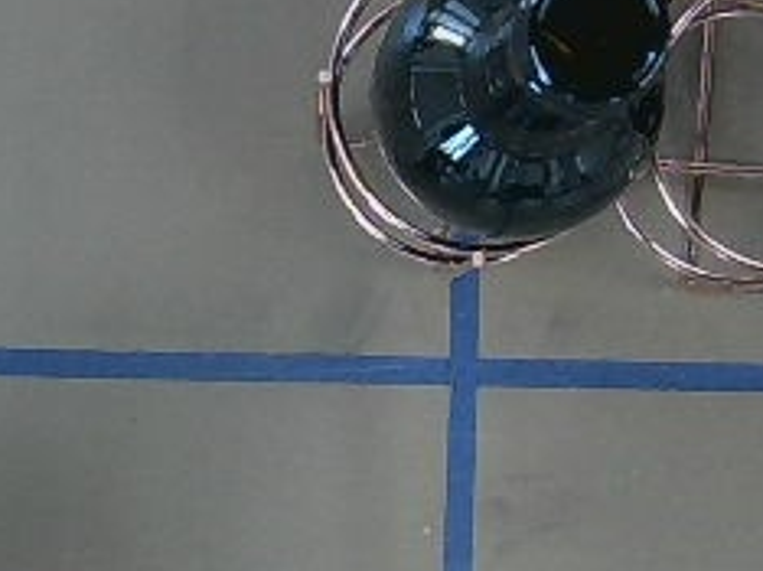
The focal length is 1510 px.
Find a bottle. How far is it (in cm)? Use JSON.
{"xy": [523, 57], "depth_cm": 27.2}
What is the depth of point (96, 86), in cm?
52.5
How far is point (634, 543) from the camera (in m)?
0.53
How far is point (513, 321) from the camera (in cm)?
52.6
